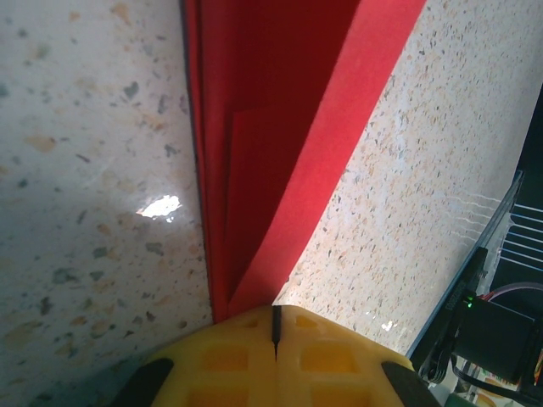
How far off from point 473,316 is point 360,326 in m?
0.223

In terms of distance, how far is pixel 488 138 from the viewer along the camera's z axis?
0.254 m

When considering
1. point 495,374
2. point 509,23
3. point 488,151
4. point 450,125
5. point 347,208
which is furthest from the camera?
point 495,374

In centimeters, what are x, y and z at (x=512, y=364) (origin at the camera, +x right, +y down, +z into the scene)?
(21.1, 14.1, 28.6)

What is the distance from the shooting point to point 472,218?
0.302 metres

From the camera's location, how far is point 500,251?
1.828ft

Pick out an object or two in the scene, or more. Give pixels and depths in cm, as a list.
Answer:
- paper [271, 127]: 6.2 cm
- green light [469, 304]: 32.3 cm

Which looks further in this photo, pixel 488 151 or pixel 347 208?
pixel 488 151

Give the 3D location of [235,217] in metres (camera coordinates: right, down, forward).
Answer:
(-0.007, 0.003, 0.069)

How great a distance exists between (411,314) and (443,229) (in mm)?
64

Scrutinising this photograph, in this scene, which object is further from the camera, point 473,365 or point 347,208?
point 473,365

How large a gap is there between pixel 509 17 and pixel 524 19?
0.047 meters

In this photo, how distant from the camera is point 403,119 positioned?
126 millimetres

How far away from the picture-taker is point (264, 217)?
0.070 meters

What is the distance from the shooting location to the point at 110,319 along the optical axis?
0.058m

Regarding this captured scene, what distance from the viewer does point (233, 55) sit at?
5.6cm

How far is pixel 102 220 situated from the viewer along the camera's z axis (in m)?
0.052

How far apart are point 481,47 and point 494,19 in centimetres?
1.8
